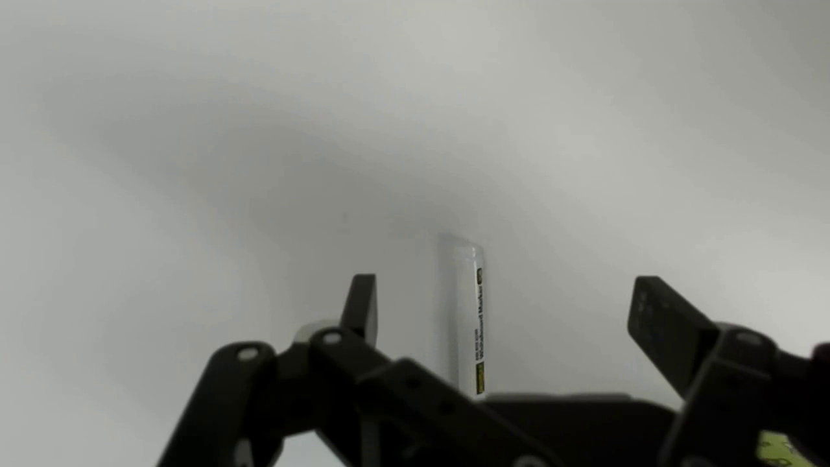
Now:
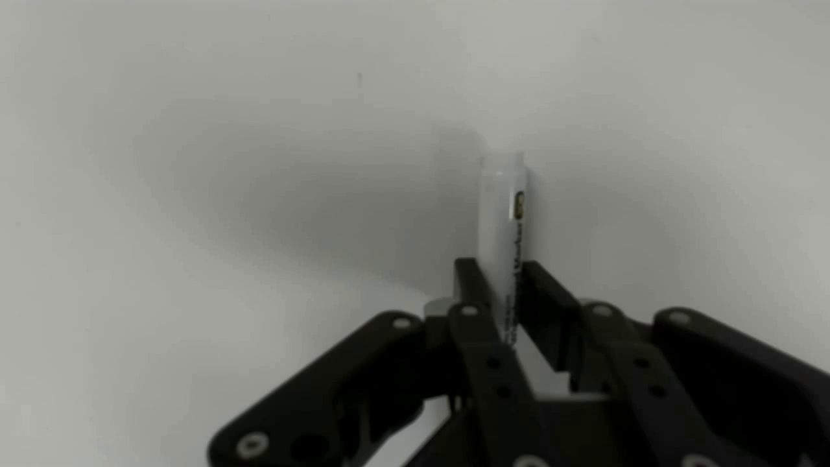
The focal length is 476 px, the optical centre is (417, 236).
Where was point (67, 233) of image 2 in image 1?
[140, 325]
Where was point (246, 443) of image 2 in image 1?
on the gripper
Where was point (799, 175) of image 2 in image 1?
[613, 263]
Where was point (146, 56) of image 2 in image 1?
[201, 208]
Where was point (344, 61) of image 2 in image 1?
[336, 208]
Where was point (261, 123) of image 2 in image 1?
[281, 247]
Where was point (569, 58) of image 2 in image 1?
[475, 202]
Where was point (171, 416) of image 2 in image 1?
hidden
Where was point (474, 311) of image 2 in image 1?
on the gripper
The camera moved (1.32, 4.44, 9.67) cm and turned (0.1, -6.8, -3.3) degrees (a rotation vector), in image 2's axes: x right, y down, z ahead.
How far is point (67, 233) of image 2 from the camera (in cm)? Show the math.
In image 1: (140, 325)
Lens distortion: small
Corrected for the turn = (140, 325) rotated by (-0.1, 6.8, 3.3) degrees = (207, 307)
Shift in x = 207 - 67 = 140 px
Pixels from centre = 207 - 417 = -210 px
Depth = (focal length · move right - pixels from centre · move ahead) / shift = (476 · 1.32 - (-210) · 9.67) / 140 = (628.32 - (-2030.7)) / 140 = 2659.02 / 140 = 19.0 cm
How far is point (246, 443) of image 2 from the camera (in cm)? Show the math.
In image 1: it moves with the camera, so can't triangulate
Depth ≈ 8.3 cm
